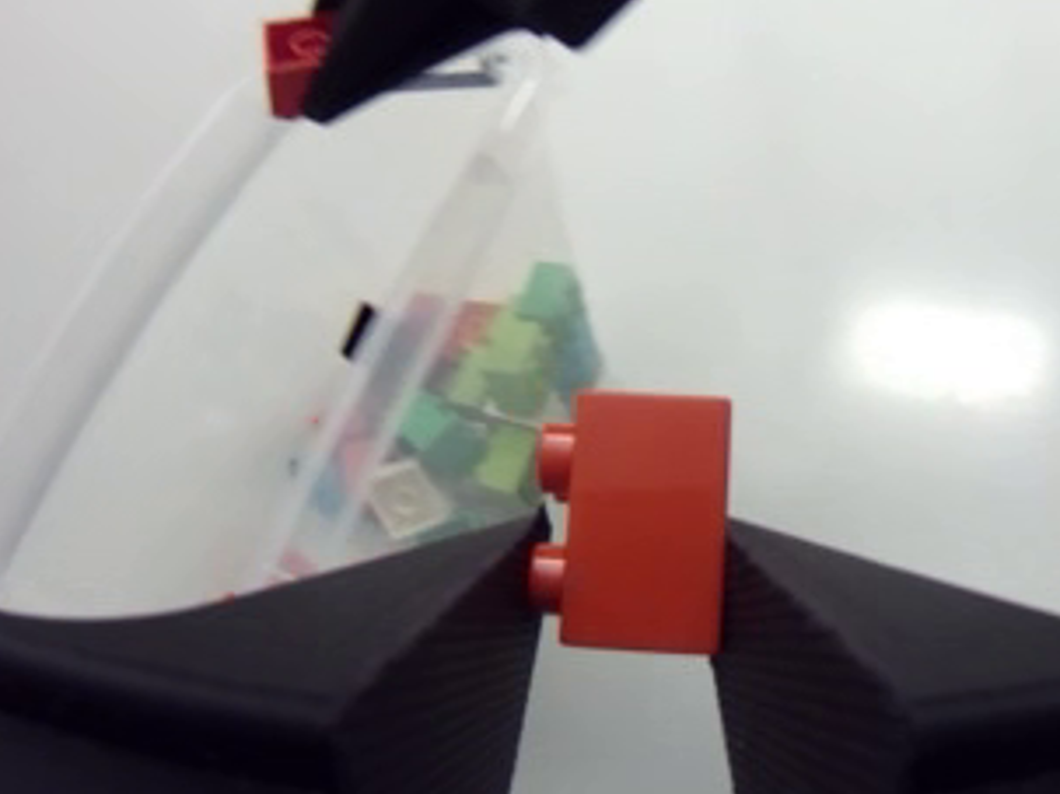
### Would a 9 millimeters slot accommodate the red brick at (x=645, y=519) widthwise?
nope

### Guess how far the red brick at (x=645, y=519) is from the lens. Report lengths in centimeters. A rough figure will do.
about 10 centimeters

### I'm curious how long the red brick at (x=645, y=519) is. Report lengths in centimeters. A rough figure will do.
about 3 centimeters

